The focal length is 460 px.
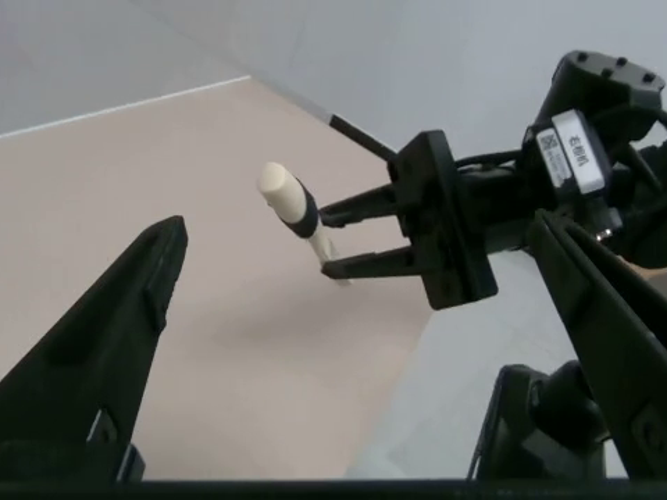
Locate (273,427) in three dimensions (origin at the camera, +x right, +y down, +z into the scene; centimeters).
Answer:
(-6.0, 17.7, 44.9)

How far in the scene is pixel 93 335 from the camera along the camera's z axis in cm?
8.9

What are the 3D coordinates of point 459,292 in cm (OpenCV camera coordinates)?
(8.0, 2.7, 28.7)

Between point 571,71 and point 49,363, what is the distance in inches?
12.40

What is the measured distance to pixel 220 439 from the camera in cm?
41.9

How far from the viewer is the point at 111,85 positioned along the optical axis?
71.6 centimetres

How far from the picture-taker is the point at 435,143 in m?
0.29

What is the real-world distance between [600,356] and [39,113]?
738 millimetres

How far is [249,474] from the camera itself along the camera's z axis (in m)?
0.41

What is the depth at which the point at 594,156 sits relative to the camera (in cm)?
23.7

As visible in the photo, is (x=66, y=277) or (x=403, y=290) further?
(x=403, y=290)

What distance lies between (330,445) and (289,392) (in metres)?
0.07

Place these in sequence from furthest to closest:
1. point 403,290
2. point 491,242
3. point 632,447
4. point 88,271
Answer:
point 403,290 > point 88,271 > point 491,242 > point 632,447

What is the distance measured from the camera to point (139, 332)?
0.10 m

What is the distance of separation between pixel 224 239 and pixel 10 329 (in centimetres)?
27.3

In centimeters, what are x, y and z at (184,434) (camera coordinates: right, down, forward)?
(-13.6, 16.9, 41.0)

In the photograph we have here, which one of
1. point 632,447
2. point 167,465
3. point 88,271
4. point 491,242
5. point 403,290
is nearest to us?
point 632,447

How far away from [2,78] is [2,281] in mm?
272

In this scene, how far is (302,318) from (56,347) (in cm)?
49.2

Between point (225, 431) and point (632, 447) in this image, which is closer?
point (632, 447)

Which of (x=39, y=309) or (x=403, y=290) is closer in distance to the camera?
(x=39, y=309)

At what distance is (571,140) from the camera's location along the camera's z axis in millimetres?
242

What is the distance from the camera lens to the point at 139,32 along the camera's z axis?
70.8 centimetres
